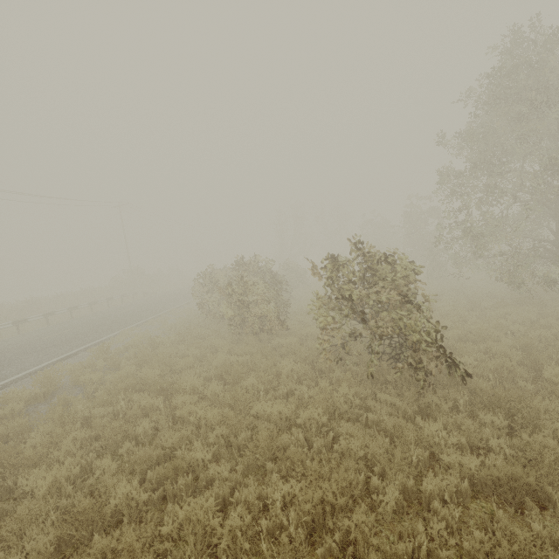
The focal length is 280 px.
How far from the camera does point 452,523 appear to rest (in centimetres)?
344

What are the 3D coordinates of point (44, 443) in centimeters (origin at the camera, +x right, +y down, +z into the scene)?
(-439, 305, 521)

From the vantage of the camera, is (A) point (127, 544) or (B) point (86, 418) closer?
(A) point (127, 544)

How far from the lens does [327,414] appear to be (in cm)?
557

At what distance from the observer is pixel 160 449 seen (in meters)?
5.08

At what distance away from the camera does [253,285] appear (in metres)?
11.8

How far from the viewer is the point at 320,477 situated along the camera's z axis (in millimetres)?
4156

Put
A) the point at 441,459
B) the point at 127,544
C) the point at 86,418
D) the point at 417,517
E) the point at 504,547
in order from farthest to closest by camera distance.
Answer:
the point at 86,418
the point at 441,459
the point at 417,517
the point at 127,544
the point at 504,547

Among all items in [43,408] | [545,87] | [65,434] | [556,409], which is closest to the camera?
[556,409]

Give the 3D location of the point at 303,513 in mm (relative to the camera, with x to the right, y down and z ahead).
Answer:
(317, 3087, 3693)

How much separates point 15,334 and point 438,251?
1176 inches

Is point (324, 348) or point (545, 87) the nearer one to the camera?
point (324, 348)

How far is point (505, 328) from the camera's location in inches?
378

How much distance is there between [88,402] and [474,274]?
25070mm

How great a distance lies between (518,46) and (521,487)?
17.0 metres

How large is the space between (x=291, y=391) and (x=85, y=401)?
17.5ft

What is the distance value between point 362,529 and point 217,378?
5548mm

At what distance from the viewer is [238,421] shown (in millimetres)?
5953

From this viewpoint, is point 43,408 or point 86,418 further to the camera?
point 43,408

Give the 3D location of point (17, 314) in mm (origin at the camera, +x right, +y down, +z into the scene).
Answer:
(-19955, 2689, 21250)

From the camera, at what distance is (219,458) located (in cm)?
520

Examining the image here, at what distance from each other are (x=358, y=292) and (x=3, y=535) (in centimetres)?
682

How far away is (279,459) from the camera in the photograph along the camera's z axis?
5.10 meters
